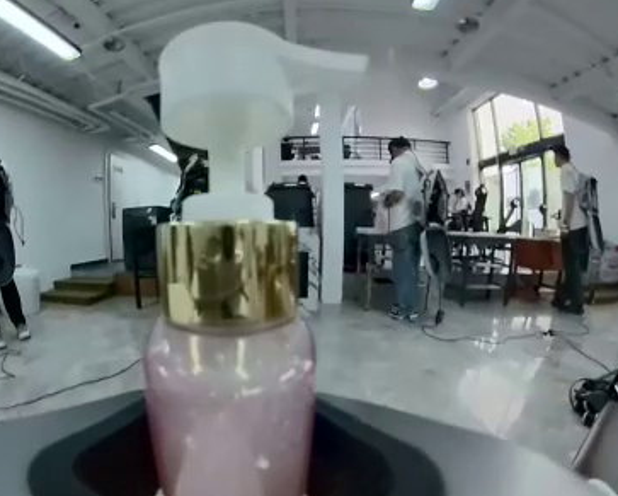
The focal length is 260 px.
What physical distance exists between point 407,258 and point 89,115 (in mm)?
4272

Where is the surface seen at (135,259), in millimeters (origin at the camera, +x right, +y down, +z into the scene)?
(-1738, 109, 2185)

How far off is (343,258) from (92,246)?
12.541ft

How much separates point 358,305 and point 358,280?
0.379m

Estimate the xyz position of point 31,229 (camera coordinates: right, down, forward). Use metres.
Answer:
(-3.343, -0.294, 1.972)

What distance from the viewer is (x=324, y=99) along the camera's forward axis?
2668 mm

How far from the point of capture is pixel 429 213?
2.243 meters

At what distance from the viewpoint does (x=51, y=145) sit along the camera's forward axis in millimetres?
2208

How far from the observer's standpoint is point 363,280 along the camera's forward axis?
118.54 inches

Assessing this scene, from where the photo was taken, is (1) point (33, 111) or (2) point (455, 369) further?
(1) point (33, 111)

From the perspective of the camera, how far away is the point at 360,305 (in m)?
2.743

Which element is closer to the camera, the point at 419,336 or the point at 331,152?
the point at 419,336

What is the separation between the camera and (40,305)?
1.826 metres

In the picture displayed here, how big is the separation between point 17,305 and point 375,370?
259.1 cm

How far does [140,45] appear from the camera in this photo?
6.357ft

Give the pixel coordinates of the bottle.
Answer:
(227,340)

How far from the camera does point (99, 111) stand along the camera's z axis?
2484mm

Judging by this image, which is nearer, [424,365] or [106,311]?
[424,365]
